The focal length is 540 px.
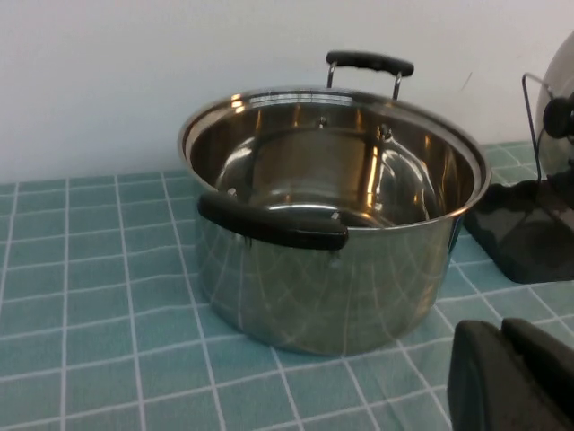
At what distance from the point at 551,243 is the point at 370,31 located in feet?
0.964

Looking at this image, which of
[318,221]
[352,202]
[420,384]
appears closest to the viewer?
[318,221]

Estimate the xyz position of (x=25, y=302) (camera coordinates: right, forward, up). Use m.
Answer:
(-0.201, 0.426, -0.062)

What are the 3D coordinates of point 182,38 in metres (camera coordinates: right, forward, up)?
(-0.101, 0.547, 0.185)

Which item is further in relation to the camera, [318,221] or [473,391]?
[318,221]

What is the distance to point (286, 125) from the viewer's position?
51.2cm

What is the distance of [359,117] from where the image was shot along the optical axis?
51.4cm

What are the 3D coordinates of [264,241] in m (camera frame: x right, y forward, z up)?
(-0.010, 0.280, -0.010)

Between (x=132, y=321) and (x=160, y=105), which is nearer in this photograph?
(x=132, y=321)

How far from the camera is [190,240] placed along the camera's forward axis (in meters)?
0.506

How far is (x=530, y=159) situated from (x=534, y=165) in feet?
0.048

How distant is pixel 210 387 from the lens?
37.1 cm

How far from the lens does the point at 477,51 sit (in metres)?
0.657

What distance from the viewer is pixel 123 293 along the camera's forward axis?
1.446ft

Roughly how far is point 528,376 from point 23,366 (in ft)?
1.206

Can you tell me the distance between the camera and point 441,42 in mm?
635

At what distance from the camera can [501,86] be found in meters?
0.698

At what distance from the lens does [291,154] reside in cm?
52.8

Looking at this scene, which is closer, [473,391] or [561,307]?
[473,391]

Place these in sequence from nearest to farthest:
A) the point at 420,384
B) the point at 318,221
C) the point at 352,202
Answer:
the point at 318,221
the point at 420,384
the point at 352,202

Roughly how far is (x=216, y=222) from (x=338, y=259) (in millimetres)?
89

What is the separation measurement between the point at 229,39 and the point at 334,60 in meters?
0.113

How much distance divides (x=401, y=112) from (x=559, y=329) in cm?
22.8
